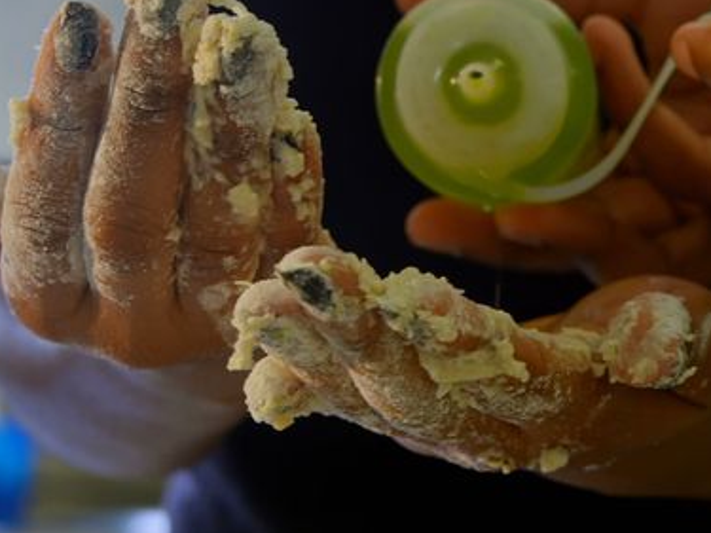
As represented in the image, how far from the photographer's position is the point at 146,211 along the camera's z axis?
1.92ft

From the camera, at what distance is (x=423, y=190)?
943mm

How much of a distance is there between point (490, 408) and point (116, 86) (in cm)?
14

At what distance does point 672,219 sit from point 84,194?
0.35m

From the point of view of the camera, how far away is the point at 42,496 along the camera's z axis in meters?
2.54

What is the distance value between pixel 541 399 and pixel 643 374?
4 centimetres

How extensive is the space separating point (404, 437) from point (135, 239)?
101mm

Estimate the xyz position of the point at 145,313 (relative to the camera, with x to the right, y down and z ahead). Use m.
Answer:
(-0.06, 0.01, 0.62)

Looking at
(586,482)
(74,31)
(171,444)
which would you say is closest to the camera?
(74,31)

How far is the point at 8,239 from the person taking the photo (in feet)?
2.03

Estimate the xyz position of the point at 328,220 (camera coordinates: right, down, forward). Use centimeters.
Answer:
(-1, -2, 72)

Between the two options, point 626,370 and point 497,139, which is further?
point 497,139

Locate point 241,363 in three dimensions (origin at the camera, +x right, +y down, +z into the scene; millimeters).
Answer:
(-29, 25, 519)

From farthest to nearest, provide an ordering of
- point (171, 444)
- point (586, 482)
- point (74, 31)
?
point (171, 444) > point (586, 482) > point (74, 31)

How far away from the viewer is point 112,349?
0.65 metres

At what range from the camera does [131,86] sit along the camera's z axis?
550 mm

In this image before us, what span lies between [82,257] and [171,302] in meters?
0.03

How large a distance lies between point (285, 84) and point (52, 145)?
0.24 ft

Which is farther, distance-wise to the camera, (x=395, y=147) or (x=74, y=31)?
(x=395, y=147)

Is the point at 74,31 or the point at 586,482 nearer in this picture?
the point at 74,31

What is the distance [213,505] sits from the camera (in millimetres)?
1027

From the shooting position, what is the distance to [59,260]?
0.62 m

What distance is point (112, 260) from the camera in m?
0.60
